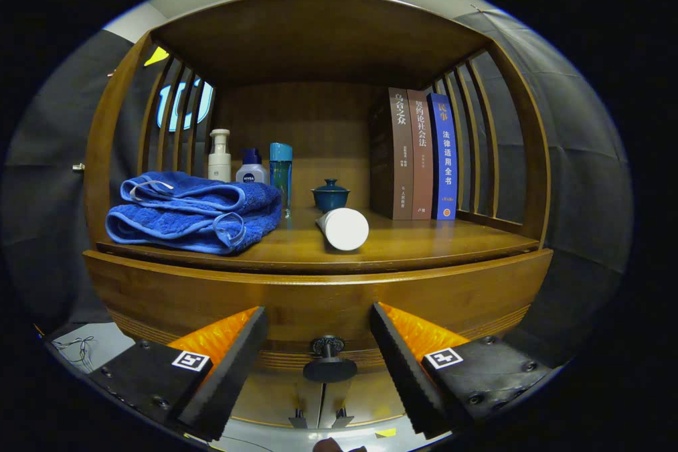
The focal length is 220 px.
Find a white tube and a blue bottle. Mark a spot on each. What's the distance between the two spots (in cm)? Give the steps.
White tube: pixel (342, 223), depth ≈ 18.1 cm
Blue bottle: pixel (279, 149), depth ≈ 34.5 cm
Offset in the image plane ≈ 16.2 cm
Depth offset = 34.5 − 18.1 = 16.4 cm
Total distance = √(offset in the image plane² + depth offset²) = √(16.2² + 16.4²) = 23.1 cm
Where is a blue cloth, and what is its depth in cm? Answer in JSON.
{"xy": [208, 216], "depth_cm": 17.6}
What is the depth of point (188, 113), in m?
0.342
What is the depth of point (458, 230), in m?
0.251
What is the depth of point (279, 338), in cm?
13.1
